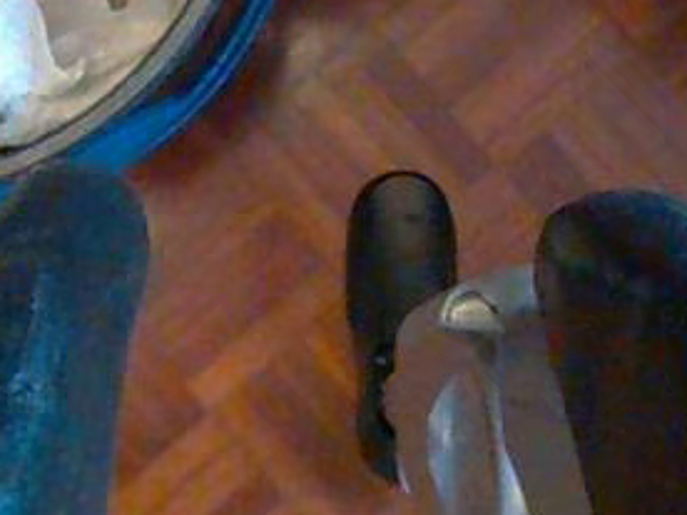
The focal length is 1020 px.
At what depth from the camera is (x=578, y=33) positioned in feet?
2.172

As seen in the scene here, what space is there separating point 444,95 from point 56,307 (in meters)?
0.605

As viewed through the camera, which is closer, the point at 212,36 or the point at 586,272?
the point at 586,272

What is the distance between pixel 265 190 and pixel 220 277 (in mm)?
64

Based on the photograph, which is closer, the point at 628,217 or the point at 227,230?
the point at 628,217

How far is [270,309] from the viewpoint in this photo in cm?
66.1

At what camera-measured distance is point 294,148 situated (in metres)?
0.655

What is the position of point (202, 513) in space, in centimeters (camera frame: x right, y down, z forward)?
(-9.4, 16.7, 66.4)

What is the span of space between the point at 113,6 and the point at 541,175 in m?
0.311

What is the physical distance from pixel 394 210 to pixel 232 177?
10.9cm

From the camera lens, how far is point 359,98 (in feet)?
2.150

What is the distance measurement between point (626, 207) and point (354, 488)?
0.596m

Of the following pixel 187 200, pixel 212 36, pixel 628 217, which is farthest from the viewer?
pixel 187 200

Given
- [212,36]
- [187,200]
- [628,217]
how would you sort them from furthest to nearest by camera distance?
[187,200]
[212,36]
[628,217]

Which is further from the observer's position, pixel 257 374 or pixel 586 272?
pixel 257 374

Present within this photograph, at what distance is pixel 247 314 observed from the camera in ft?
2.165

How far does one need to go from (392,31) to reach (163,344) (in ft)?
0.837

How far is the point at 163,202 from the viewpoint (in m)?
0.652

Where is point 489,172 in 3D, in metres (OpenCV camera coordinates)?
(0.094, -0.056, 0.664)

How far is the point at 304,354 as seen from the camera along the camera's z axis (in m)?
0.664

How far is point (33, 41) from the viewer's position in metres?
0.428

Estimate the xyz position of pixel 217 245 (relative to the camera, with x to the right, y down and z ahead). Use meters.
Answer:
(-0.084, -0.008, 0.656)

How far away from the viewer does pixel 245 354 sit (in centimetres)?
66.1
